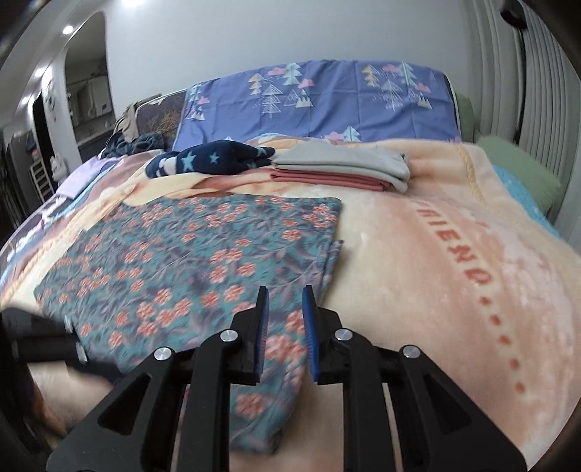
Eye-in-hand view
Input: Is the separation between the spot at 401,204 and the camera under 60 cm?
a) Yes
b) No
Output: a
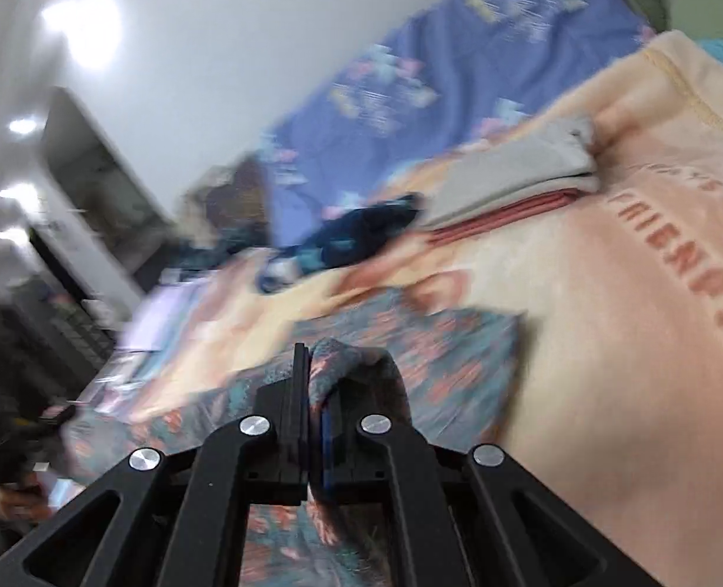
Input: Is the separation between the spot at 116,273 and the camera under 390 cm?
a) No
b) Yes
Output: b
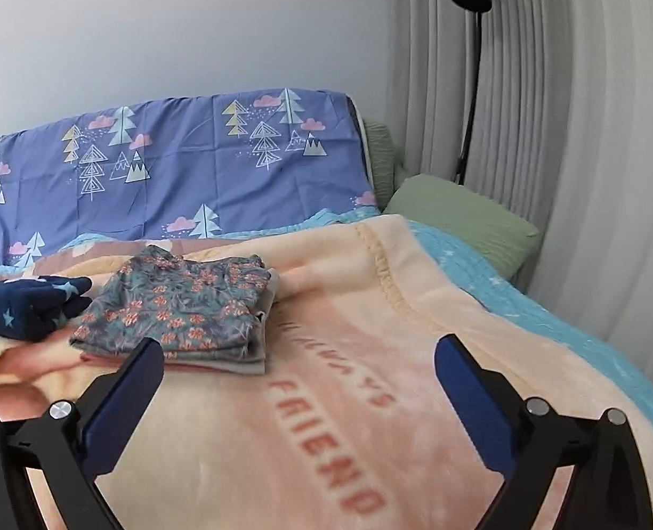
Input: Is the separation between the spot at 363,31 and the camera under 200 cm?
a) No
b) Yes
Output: b
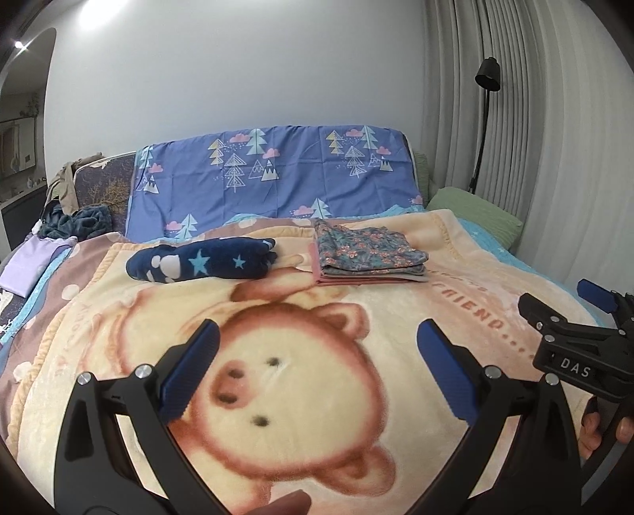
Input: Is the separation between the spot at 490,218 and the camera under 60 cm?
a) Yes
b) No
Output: b
